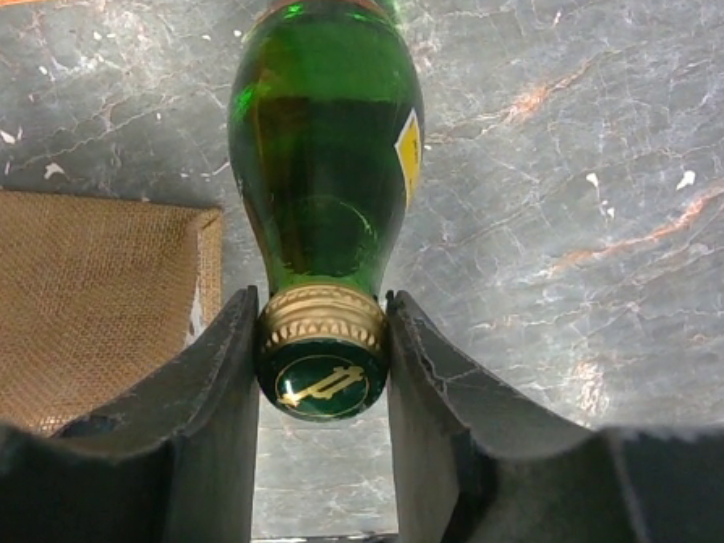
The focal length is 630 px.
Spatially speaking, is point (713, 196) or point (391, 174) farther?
point (713, 196)

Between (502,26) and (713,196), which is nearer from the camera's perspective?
(502,26)

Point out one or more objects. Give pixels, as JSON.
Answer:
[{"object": "green glass bottle", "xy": [324, 158]}]

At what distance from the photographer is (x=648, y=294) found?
14.49 inches

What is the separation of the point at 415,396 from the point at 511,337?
306 millimetres

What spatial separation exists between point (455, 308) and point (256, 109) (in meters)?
0.219

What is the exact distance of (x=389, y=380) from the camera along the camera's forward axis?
0.125 m

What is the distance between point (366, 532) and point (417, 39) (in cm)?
39.9

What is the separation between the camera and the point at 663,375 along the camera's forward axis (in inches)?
16.19

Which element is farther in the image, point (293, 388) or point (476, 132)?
point (476, 132)

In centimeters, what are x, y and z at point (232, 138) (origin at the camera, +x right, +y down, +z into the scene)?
(-4.0, -4.1, 19.1)

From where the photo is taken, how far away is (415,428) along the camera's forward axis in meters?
0.091

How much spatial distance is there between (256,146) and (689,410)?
38.3cm

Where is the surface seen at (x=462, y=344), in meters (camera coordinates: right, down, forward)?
(0.060, 0.044, 0.388)

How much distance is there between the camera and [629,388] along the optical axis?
1.372 feet

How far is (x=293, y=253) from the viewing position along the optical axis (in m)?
0.145

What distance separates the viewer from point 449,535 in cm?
6.9

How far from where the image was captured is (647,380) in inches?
16.30
